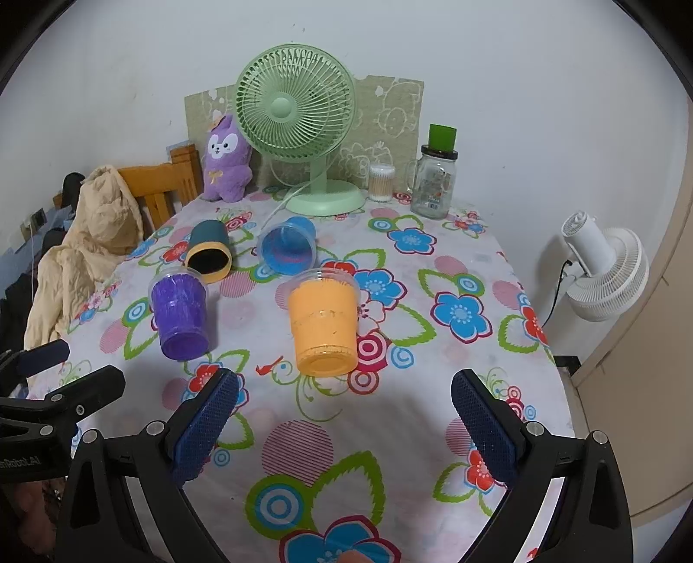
Query: Work out how far the spot at (221, 338) is from the camera's viewpoint.
Result: About 0.270 meters
Query: Along the viewing direction, how far away is the spot at (270, 519)?
Result: About 0.141 meters
Query: How far is the spot at (286, 484) away from the spot at (438, 406)?
Result: About 0.147 meters
Query: Please determine whether the spot at (349, 99) is closer to the camera than the spot at (438, 406). (Y/N)
Result: N
Query: From where this photo was taken, how far away is the spot at (180, 176)?
Result: About 0.569 meters
Query: The spot at (422, 338) is how far from the camera?
Result: About 0.275 meters
Query: What's the 3D distance the spot at (422, 338) to the spot at (180, 176)?
Result: About 0.707 meters
Query: How much distance separates the camera from the spot at (286, 484)?
Result: About 0.164 meters
